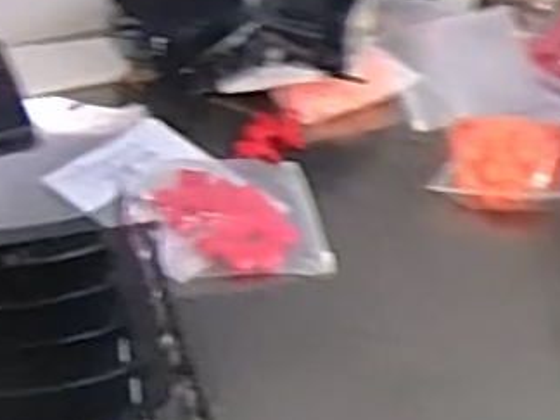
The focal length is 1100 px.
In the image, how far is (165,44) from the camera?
111.5cm

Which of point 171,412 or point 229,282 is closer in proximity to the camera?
point 171,412

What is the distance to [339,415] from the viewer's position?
31.24 inches

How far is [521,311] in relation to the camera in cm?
86.7

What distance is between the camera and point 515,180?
971 millimetres

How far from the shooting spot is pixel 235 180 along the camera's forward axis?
0.963m

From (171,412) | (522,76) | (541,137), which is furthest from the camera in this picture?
(522,76)

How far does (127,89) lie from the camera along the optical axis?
111.2 centimetres

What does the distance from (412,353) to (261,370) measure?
4.50 inches

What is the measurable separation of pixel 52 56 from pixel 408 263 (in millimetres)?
445

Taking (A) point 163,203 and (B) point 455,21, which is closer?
(A) point 163,203

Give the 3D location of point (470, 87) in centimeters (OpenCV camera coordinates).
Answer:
(19.5, -12.5, 112.0)

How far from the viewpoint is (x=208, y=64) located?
109.8 cm

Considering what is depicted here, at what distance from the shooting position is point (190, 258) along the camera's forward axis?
2.941 ft

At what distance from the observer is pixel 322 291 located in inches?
34.91

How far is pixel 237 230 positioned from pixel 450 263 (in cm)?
18.2

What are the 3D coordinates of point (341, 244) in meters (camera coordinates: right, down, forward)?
(0.053, 0.030, 0.948)

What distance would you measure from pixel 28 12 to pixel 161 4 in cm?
13.7

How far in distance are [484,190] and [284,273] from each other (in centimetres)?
20.3

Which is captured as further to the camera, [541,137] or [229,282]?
[541,137]

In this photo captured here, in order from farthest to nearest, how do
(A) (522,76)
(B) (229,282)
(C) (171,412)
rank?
(A) (522,76) > (B) (229,282) > (C) (171,412)

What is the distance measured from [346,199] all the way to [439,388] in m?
0.255

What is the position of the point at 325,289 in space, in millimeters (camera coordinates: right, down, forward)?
(37, 65, 888)
